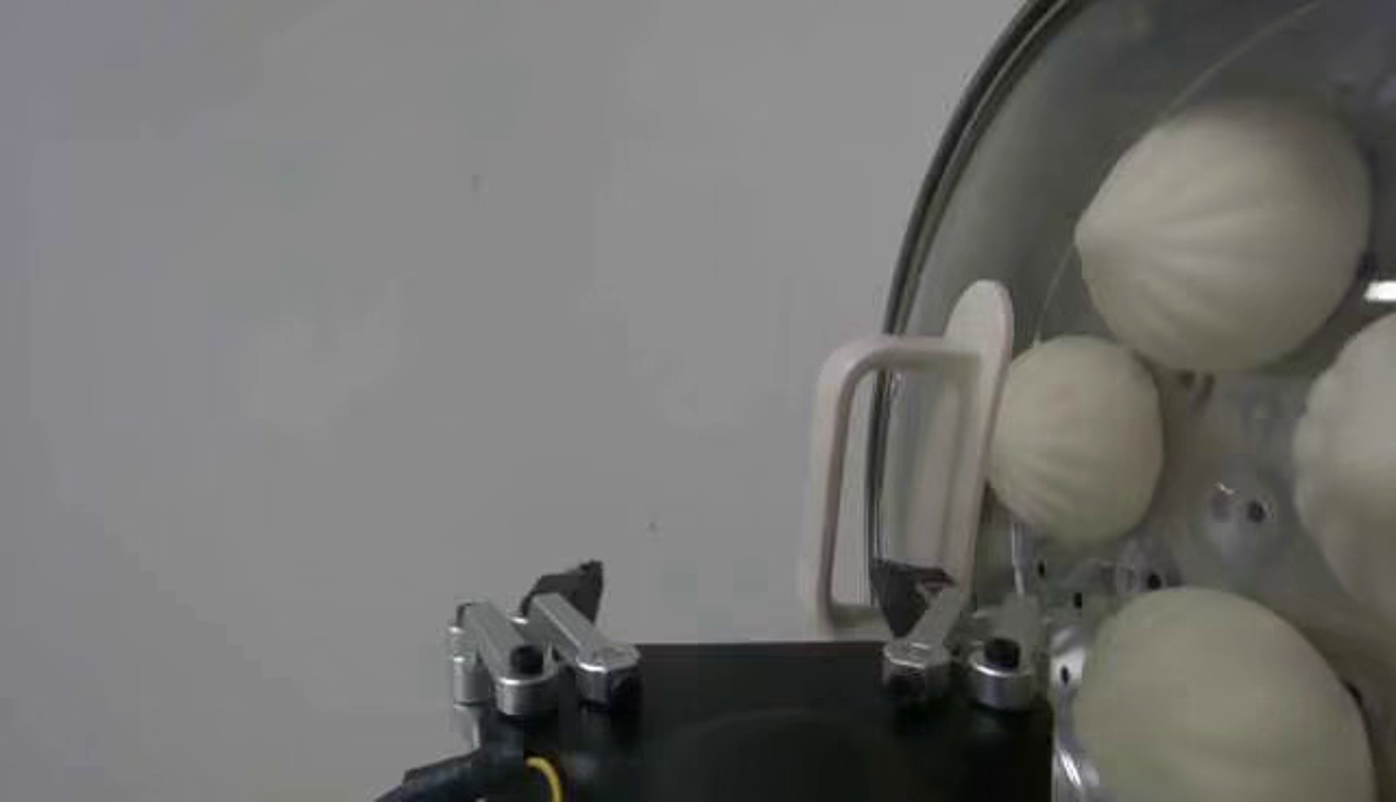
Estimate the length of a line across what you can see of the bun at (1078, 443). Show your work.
True size ≈ 7.8 cm
Opposite edges: (1056, 539), (1102, 341)
Size in the image = √((1102 − 1056)² + (539 − 341)²) = 203 px
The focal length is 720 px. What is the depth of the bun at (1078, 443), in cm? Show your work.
Depth = focal length × true size ÷ size in the image = 720 × 7.8 ÷ 203 = 27.7 cm
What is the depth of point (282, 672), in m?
0.511
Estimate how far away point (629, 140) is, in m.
0.472
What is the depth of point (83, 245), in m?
0.462
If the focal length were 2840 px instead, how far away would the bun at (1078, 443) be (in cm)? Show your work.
Depth = focal length × true size ÷ size in the image = 2840 × 7.8 ÷ 203 = 109.1 cm
